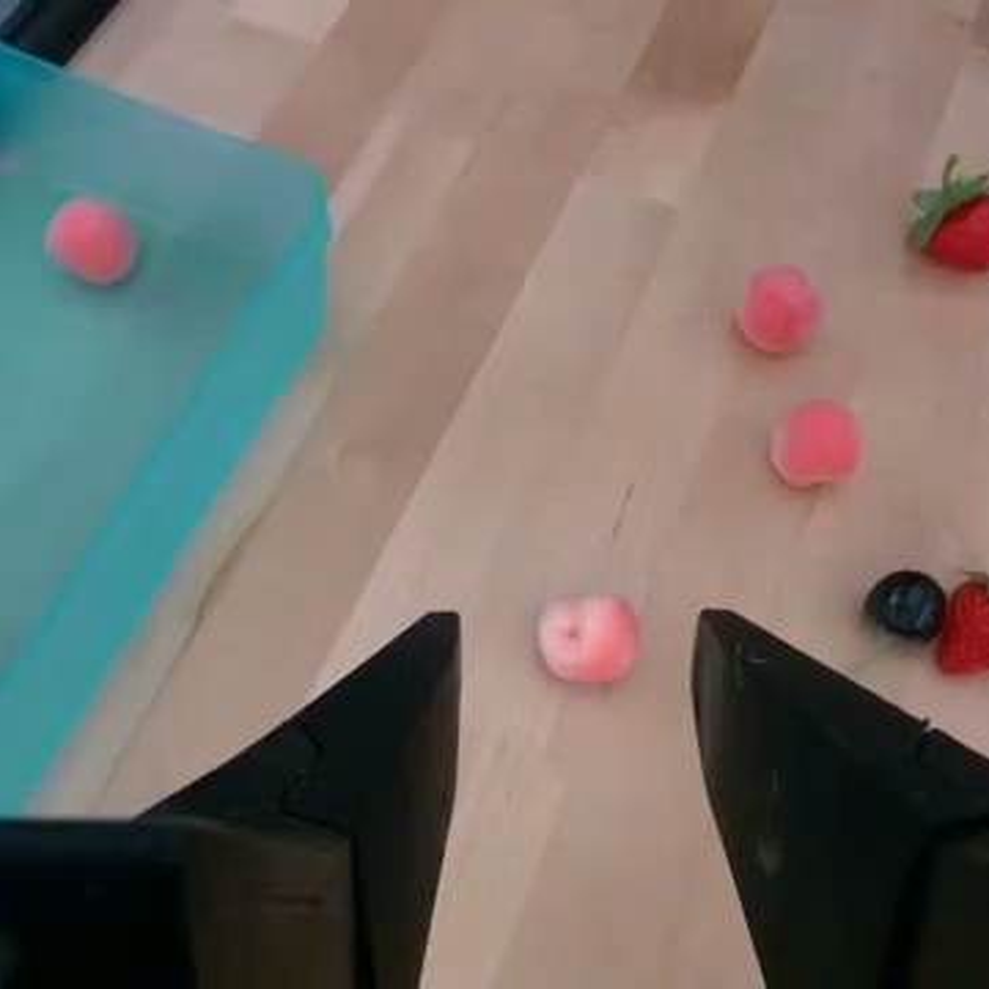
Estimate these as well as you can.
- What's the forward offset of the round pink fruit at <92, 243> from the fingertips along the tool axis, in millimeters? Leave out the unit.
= 266
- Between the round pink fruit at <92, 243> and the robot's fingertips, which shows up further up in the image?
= the round pink fruit at <92, 243>
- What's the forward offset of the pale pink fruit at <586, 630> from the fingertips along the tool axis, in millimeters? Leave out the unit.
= 166
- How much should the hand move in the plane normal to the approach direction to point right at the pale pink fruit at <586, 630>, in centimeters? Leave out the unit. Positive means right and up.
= 2.1, -8.4
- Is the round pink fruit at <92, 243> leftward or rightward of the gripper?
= left
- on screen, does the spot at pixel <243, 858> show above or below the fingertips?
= below
